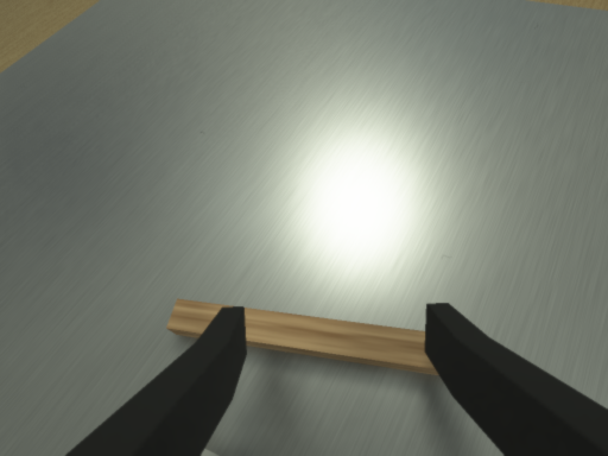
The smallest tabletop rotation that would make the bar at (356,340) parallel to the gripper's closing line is 11 deg.
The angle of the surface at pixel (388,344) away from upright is 90 deg.
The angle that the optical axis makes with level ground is 57 deg.
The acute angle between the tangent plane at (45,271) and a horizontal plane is 0 deg.
